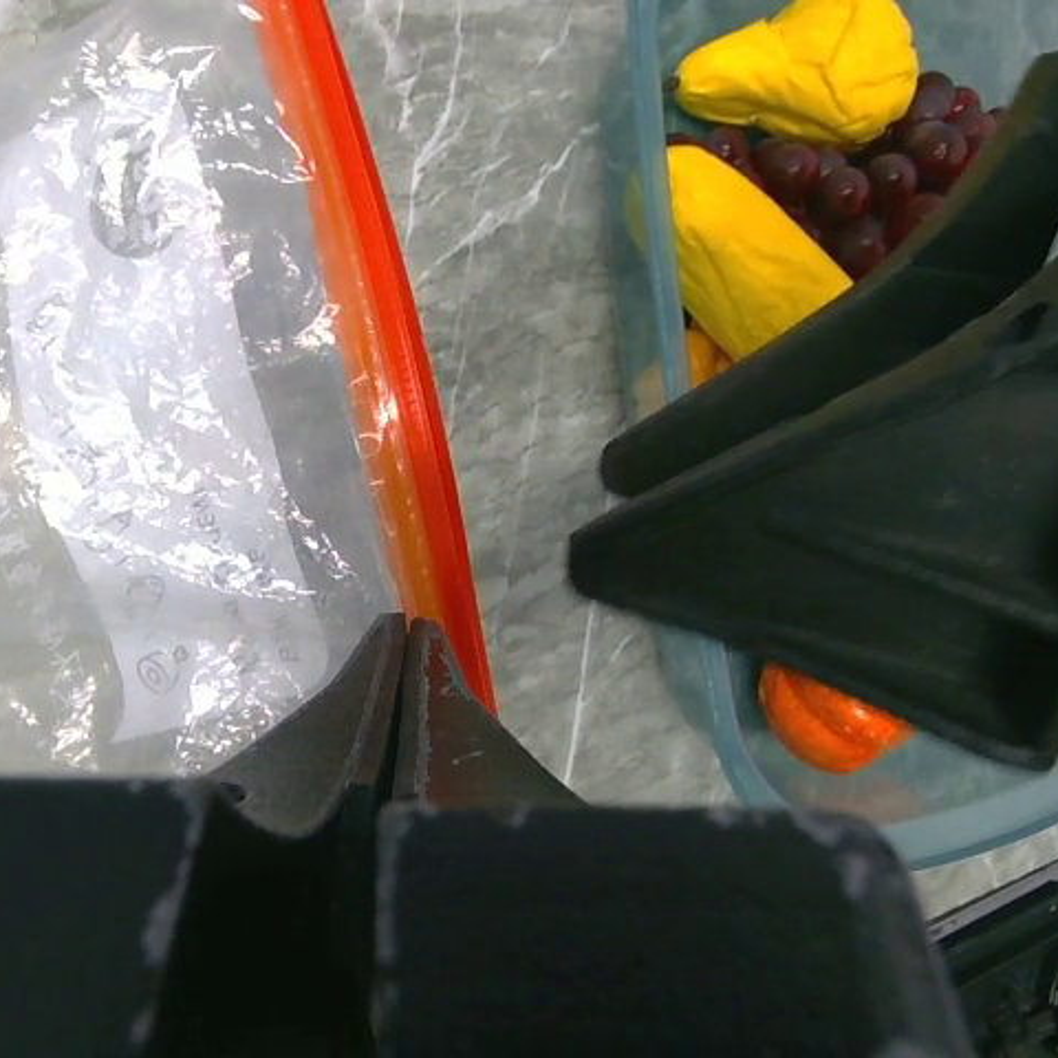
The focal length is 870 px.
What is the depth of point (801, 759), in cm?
34.1
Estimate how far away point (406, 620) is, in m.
0.150
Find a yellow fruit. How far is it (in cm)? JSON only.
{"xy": [825, 71], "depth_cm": 32.3}
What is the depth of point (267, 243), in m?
0.297
